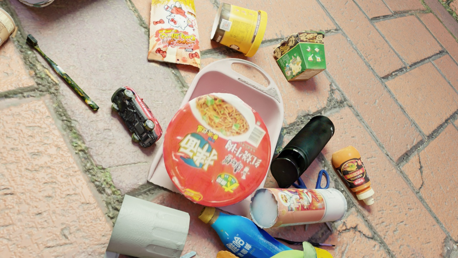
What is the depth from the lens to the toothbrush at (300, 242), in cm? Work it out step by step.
Edges: (274, 238), (335, 246)
Actual span across the view ≈ 12.2 cm
Span in pixels = √((335 − 274)² + (246 − 238)²) = 62 px
Focal length ≈ 330 px
Depth = focal length × actual span / span in pixels = 330 × 12.2 / 62 = 64.9 cm
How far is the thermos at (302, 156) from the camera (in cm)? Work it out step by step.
Edges: (331, 120), (276, 180)
Actual span across the view ≈ 18.3 cm
Span in pixels = √((331 − 276)² + (180 − 120)²) = 81 px
Depth = focal length × actual span / span in pixels = 330 × 18.3 / 81 = 74.6 cm
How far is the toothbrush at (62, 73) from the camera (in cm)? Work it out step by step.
Edges: (27, 36), (98, 109)
Actual span across the view ≈ 18.5 cm
Span in pixels = √((98 − 27)² + (109 − 36)²) = 102 px
Depth = focal length × actual span / span in pixels = 330 × 18.5 / 102 = 59.9 cm
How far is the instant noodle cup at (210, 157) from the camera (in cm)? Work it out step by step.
Edges: (217, 93), (217, 207)
Actual span across the view ≈ 20.2 cm
Span in pixels = 207 − 93 = 114 px
Depth = focal length × actual span / span in pixels = 330 × 20.2 / 114 = 58.5 cm
